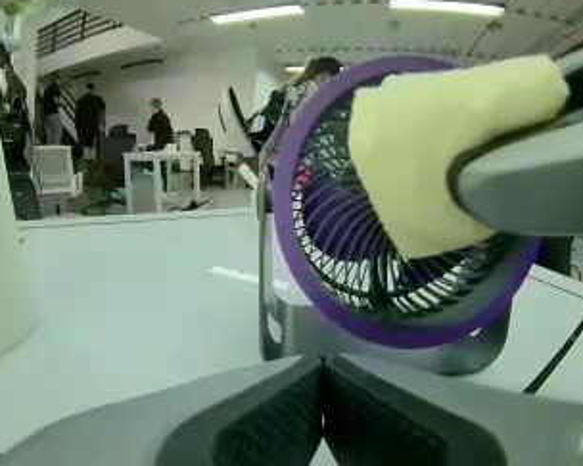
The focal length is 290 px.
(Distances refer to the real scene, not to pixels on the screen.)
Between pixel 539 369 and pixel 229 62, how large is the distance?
208.87 inches

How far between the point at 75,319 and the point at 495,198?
11.69 inches

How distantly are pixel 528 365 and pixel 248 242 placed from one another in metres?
0.356

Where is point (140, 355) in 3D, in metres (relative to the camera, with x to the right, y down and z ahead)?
(-0.108, 0.089, 0.192)

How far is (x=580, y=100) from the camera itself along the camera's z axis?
0.243ft

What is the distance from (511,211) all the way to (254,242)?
1.221 ft

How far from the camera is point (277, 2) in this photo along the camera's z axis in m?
3.224

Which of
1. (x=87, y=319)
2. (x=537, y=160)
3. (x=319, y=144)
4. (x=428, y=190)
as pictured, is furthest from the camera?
(x=87, y=319)

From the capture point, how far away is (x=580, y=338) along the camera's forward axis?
0.185 meters

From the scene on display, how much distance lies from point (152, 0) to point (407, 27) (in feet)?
11.938

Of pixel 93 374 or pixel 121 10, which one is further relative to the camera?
pixel 121 10

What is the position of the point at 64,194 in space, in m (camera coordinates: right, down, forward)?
(-2.365, -0.357, 2.619)

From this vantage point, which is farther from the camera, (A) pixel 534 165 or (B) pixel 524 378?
(B) pixel 524 378

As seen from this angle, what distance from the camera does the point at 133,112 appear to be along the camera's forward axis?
15.120 ft

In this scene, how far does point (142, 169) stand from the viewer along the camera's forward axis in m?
3.469

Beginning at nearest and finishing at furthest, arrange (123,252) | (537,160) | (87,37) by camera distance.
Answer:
(537,160), (123,252), (87,37)

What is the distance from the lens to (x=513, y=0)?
2196 mm

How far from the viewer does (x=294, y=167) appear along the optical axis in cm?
13.0

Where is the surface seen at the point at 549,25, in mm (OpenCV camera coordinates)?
(3382, -2731, 2399)

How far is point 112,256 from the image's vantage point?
13.63 inches

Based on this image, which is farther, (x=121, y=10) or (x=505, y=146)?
(x=121, y=10)

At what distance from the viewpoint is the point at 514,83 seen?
0.061 metres

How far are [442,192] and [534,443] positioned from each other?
6.9 centimetres
